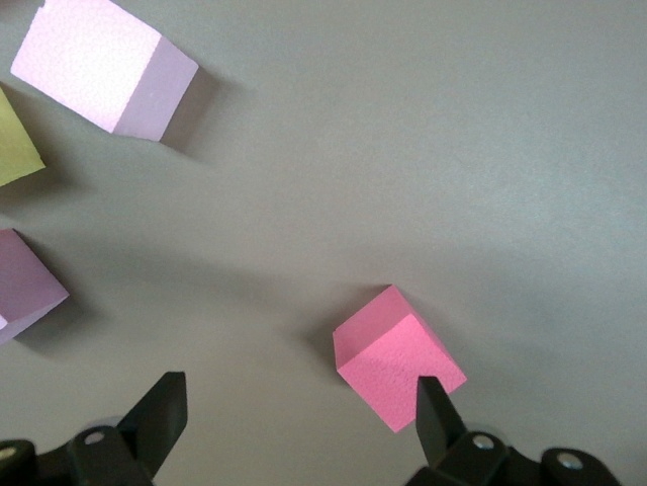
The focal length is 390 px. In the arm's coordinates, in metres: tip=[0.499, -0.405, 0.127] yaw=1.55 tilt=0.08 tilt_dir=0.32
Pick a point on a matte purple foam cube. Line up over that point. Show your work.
Matte purple foam cube: at (30, 291)
Where the gripper would land: (308, 300)
Error right in the picture ≈ -0.188 m
Error up in the picture ≈ 0.019 m
Picture right, in the arm's axes = (cos(yaw), sin(yaw)) = (cos(1.55), sin(1.55)) = (0.021, 1.000)
Picture up, in the arm's axes = (-sin(yaw), cos(yaw)) = (-1.000, 0.021)
Move = error right × picture right + error up × picture up = -0.188 × (0.021, 1.000) + 0.019 × (-1.000, 0.021) = (-0.023, -0.188) m
New position = tip + move = (0.499, -0.405) + (-0.023, -0.188) = (0.476, -0.593) m
Distance to move = √((-0.023)² + (-0.188)²) = 0.189 m
Lined up to begin with (within 0.02 m)? 0.189 ≥ 0.02, so no
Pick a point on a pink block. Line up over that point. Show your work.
Pink block: at (88, 55)
Where the gripper would land: (308, 300)
Error right in the picture ≈ -0.111 m
Error up in the picture ≈ 0.157 m
Picture right, in the arm's axes = (cos(yaw), sin(yaw)) = (cos(1.55), sin(1.55)) = (0.021, 1.000)
Picture up, in the arm's axes = (-sin(yaw), cos(yaw)) = (-1.000, 0.021)
Move = error right × picture right + error up × picture up = -0.111 × (0.021, 1.000) + 0.157 × (-1.000, 0.021) = (-0.159, -0.108) m
New position = tip + move = (0.499, -0.405) + (-0.159, -0.108) = (0.340, -0.513) m
Distance to move = √((-0.159)² + (-0.108)²) = 0.192 m
Lined up to begin with (within 0.02 m)? 0.192 ≥ 0.02, so no
